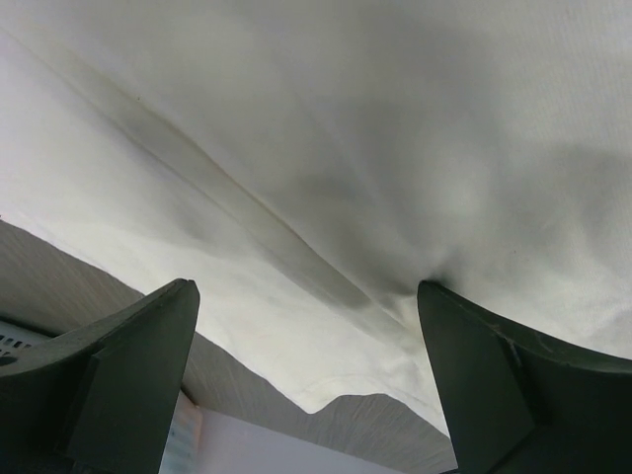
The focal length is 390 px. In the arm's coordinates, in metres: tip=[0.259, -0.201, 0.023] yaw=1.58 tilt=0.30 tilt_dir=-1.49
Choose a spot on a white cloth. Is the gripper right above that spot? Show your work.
White cloth: at (303, 157)
Spot straight below the gripper: (315, 267)
Offset right in the image ≈ -0.005 m
Offset up in the image ≈ 0.053 m
Image right, in the arm's axes = (cos(yaw), sin(yaw)) = (cos(1.58), sin(1.58)) = (-0.009, 1.000)
Image up, in the arm's axes = (-sin(yaw), cos(yaw)) = (-1.000, -0.009)
Move = offset right * image right + offset up * image up = -0.005 * (-0.009, 1.000) + 0.053 * (-1.000, -0.009) = (-0.053, -0.005) m
Goal = tip + move = (0.259, -0.201) + (-0.053, -0.005) = (0.206, -0.206) m
Distance to move = sqrt((-0.053)^2 + (-0.005)^2) = 0.053 m
Lined up (within 0.02 m)? 0.053 >= 0.02, so no
